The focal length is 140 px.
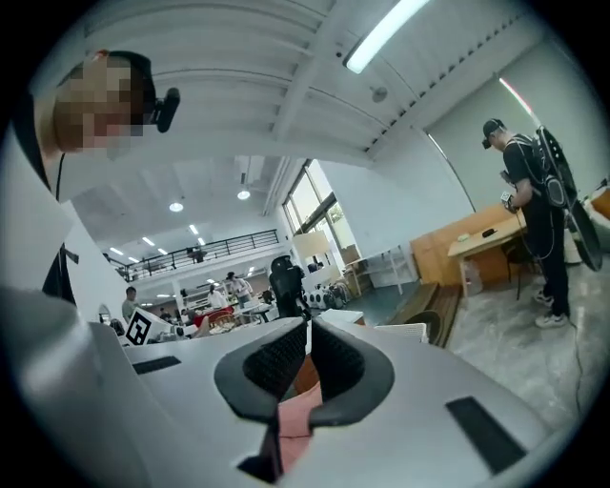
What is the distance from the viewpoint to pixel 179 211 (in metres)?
5.019

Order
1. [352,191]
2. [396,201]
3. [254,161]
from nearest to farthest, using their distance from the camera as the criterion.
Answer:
[396,201], [352,191], [254,161]

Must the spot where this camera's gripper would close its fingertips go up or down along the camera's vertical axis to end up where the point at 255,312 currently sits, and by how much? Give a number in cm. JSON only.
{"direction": "down", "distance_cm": 71.9}

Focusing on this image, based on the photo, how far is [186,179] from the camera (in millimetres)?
3985

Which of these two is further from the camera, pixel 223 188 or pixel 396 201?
pixel 223 188

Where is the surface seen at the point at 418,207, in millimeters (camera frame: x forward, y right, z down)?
(2186, 1944, -732)

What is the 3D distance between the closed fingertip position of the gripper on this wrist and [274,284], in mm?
1519

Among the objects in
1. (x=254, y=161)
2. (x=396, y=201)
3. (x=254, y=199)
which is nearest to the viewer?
(x=396, y=201)

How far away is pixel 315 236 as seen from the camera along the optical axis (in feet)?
14.228

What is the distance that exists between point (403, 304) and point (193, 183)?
7113mm

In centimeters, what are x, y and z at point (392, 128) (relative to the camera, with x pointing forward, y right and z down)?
(202.6, 153.1, -224.9)

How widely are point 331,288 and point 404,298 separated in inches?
57.77

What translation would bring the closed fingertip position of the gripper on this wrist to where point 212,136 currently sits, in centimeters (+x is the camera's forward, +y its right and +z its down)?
(109.0, -109.9, -130.5)

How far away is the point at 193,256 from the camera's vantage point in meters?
5.511

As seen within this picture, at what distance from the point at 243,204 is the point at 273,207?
1.530 meters

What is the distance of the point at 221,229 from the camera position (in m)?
6.150

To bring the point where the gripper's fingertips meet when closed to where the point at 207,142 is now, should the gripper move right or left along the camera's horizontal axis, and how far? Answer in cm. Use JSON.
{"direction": "left", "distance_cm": 112.9}

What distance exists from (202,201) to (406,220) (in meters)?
7.719

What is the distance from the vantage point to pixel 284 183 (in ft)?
19.156

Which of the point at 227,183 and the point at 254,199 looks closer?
the point at 227,183

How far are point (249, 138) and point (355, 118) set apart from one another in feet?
5.237

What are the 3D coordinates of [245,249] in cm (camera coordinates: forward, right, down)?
(661.1, -313.6, 6.2)

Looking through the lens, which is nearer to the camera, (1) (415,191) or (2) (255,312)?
(2) (255,312)

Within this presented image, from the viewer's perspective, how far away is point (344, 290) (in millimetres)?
2997

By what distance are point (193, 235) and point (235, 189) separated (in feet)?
9.697

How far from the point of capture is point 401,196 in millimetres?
2398

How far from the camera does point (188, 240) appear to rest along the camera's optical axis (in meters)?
5.490
